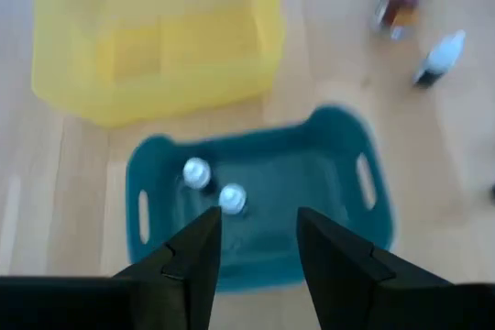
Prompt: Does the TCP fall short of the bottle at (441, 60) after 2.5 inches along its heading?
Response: yes

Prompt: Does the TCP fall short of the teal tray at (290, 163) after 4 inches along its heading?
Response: yes

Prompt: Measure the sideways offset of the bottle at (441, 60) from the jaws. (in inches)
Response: right 5.7 inches

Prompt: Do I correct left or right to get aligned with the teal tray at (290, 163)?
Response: right

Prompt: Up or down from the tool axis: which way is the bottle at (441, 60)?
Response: up

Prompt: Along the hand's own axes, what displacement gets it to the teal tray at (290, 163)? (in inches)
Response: right 1.5 inches, down 0.9 inches and forward 5.1 inches

